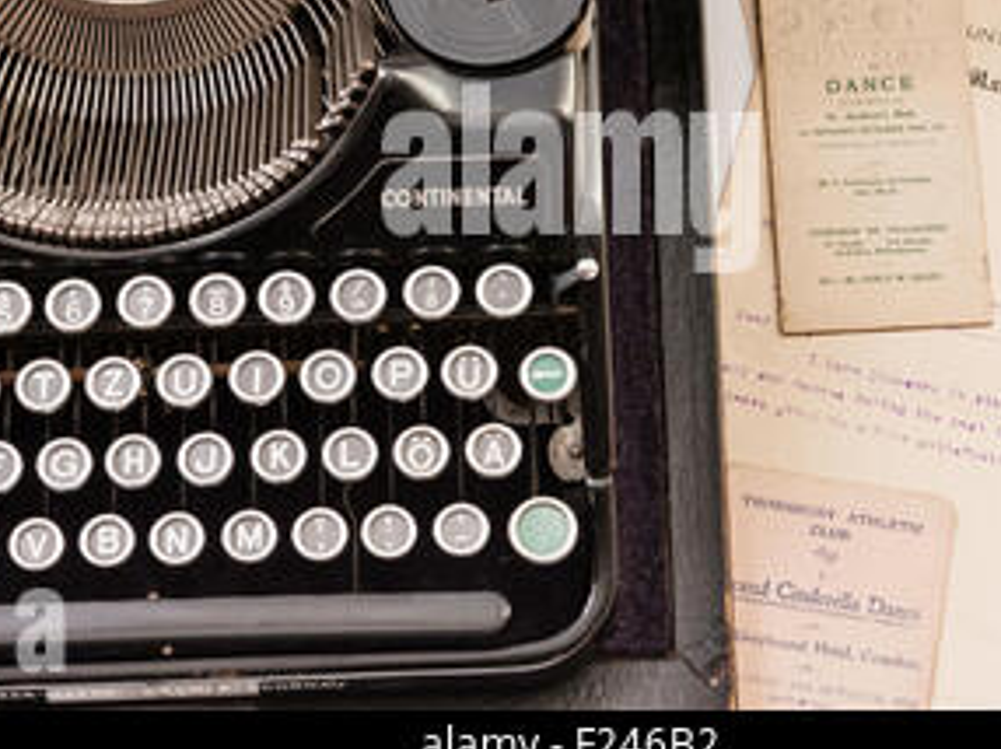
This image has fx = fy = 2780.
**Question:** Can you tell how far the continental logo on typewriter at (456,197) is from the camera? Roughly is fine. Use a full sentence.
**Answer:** Measured from the camera, the continental logo on typewriter at (456,197) is 73 cm away.

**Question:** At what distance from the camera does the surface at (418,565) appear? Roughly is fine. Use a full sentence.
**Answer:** The surface at (418,565) is at a depth of 75 cm.

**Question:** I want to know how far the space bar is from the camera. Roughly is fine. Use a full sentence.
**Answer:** The space bar is at a depth of 74 cm.

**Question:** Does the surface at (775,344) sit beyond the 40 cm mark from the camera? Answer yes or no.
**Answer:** yes

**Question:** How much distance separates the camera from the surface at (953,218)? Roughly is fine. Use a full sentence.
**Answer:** From where the picture was taken, the surface at (953,218) is about 82 cm away.

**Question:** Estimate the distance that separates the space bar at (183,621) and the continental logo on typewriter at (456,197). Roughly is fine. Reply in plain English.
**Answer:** Straight-line distance, the space bar at (183,621) to the continental logo on typewriter at (456,197): 13 cm.

